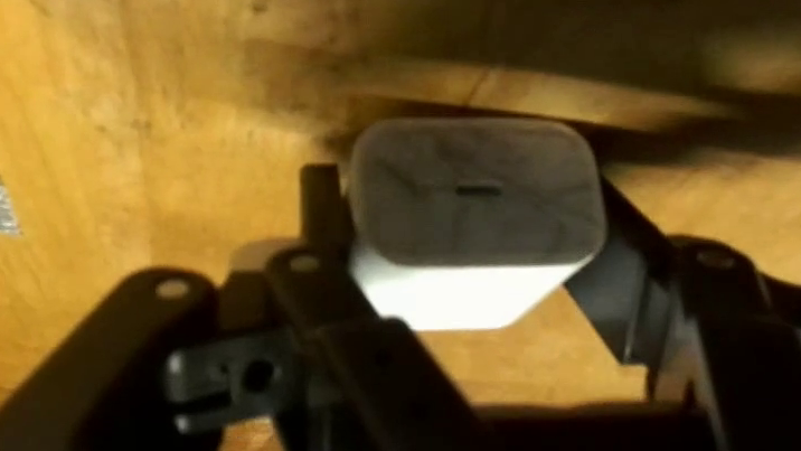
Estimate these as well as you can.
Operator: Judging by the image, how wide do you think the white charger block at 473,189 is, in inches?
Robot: 1.7
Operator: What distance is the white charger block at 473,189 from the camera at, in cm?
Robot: 14.1
